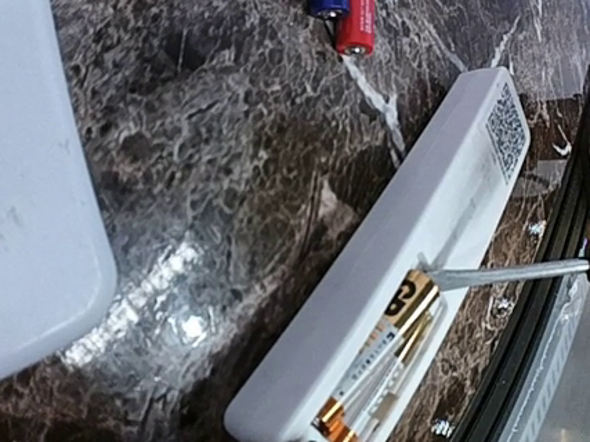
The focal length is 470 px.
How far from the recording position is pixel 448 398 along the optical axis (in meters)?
0.18

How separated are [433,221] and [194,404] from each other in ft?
0.24

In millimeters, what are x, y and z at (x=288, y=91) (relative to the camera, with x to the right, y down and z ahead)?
(-2, -31, 112)

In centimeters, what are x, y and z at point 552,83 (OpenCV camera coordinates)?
(17.6, -9.2, 28.2)

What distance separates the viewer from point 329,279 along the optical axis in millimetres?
113

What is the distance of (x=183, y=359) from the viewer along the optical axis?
93mm

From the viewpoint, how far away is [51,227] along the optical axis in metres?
0.06

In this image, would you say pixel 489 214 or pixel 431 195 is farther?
pixel 489 214

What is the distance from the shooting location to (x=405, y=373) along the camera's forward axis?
0.375ft

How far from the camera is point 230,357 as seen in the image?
0.334ft

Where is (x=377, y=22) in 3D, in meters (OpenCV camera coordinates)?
(0.026, -0.062, 0.138)

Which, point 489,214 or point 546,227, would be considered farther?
point 546,227

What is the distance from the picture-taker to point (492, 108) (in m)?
0.15

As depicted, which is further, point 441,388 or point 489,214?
point 441,388

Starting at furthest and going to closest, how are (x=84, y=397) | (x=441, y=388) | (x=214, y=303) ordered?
(x=441, y=388), (x=214, y=303), (x=84, y=397)

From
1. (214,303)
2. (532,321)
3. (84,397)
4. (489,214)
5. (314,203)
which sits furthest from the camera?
(532,321)

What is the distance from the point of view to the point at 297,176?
0.12 m

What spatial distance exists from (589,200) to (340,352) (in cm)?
35.6

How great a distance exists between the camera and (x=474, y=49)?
0.620 ft

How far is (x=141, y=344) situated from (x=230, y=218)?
1.28 inches

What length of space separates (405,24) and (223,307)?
0.11 m

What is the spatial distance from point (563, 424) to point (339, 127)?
0.37 m

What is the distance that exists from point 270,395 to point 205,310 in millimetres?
23
